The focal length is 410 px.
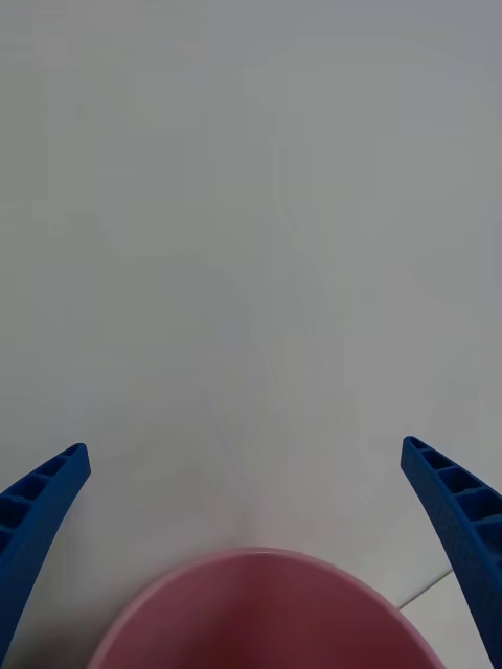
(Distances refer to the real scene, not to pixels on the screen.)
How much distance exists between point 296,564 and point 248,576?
3.0 cm

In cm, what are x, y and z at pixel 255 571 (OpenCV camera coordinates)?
(0.4, 14.1, 24.6)

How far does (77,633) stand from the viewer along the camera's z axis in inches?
8.20

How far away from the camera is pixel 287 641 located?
256 mm

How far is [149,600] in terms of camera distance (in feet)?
0.694

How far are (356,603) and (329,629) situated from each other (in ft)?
0.093

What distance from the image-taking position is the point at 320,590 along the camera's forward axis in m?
0.243

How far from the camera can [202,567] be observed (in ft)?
0.758

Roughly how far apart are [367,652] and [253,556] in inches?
3.22

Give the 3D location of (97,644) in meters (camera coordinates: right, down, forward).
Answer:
(-0.080, 0.163, 0.215)

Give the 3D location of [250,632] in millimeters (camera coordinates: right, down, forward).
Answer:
(1, 187, 257)

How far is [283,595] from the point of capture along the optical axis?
0.250 metres

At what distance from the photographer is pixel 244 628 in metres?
0.256

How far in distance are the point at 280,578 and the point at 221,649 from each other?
0.206 feet

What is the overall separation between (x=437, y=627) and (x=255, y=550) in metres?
0.285

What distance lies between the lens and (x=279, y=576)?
0.247 meters

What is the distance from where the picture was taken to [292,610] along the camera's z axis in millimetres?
251
